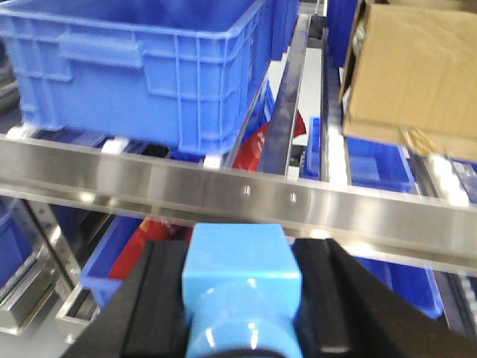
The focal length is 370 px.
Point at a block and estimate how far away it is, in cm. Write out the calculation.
Pixel: (241, 271)
Edge pixels: (182, 290), (301, 290)
Size in pixels = 301 - 182 = 119 px
Actual size: about 3.0 cm
Distance = focal length * actual size / size in pixels = 370 * 3.0 / 119 = 9.3 cm
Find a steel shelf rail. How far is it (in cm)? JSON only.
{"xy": [223, 186], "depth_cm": 47.8}
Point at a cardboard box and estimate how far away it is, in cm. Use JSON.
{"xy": [417, 67], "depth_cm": 48.9}
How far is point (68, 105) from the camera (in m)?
0.522
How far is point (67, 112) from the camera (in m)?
0.530
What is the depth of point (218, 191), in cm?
48.2
